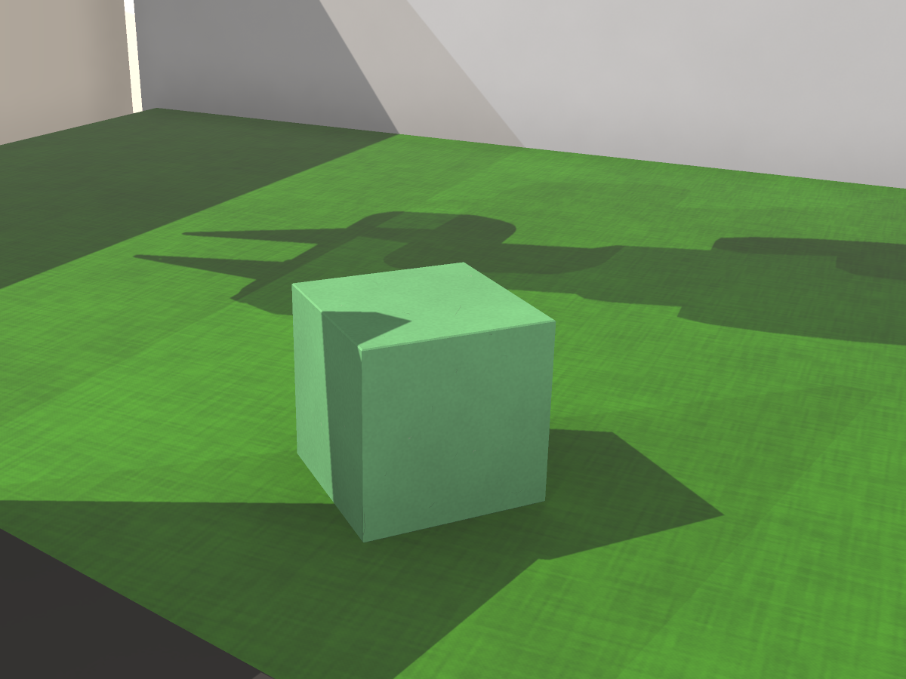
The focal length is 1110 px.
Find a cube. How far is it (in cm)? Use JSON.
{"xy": [421, 396], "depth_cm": 24.1}
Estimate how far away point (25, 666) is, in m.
0.187
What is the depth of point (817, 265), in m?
0.449
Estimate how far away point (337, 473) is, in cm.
25.7
